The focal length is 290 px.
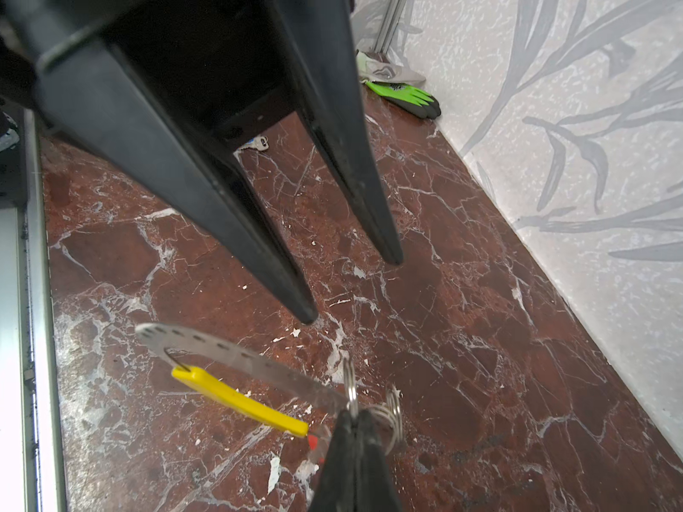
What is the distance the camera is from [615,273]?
0.482 meters

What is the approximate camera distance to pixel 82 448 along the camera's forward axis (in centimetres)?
25.4

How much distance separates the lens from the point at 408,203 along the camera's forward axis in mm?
525

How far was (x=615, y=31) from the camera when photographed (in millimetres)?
422

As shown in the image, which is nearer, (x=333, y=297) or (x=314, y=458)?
(x=314, y=458)

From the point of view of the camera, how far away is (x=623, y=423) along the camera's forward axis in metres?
0.427

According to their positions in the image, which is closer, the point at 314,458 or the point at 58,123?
the point at 58,123

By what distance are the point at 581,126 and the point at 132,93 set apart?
2.109 feet

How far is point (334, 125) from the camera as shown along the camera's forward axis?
0.240 feet

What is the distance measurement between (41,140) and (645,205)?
86.2 centimetres

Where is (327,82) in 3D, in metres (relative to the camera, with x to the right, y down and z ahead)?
(-0.003, -0.040, 0.070)

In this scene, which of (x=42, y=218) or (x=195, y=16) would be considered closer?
(x=195, y=16)

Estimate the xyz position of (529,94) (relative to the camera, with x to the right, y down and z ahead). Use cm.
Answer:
(35.9, -28.8, 53.7)

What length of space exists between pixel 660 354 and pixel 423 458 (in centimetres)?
45.3

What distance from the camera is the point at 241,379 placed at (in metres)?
0.313

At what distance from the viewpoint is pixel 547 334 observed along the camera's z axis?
47.0 centimetres

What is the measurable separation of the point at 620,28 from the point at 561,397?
0.523 m

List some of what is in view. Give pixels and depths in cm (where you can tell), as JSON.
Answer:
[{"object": "keyring", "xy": [240, 355]}, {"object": "worktop", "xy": [483, 310], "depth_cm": 45.5}, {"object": "red-orange key", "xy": [313, 441]}, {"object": "green glove", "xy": [404, 95], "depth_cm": 67.3}]
